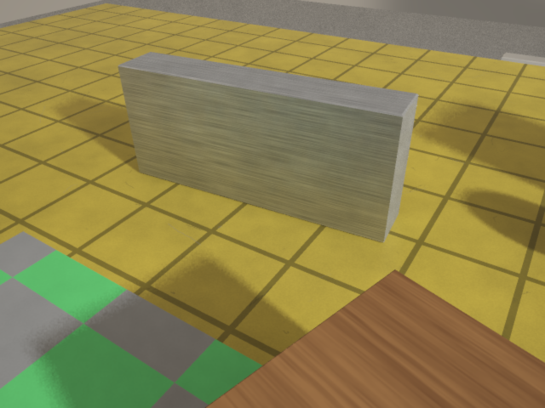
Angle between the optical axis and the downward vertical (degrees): 56°
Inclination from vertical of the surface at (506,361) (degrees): 90°
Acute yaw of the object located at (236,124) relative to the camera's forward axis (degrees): 62°
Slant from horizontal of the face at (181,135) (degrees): 90°
